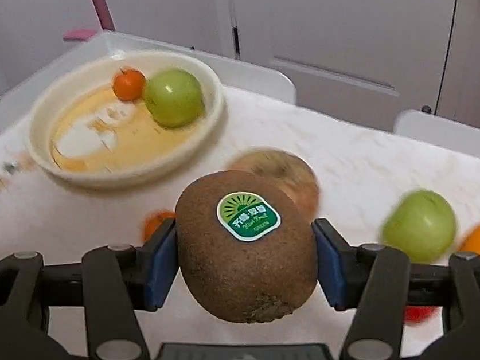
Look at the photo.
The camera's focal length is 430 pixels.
Operator: Give the position of the kiwi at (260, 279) in the camera frame (x right, y down, z forward), in inches.
Robot: (0.2, 1.6, 4.5)
Operator: xyz of the green apple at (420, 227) relative to the camera, in inches, axes x right, y down, z forward.
Robot: (4.5, 2.5, 10.1)
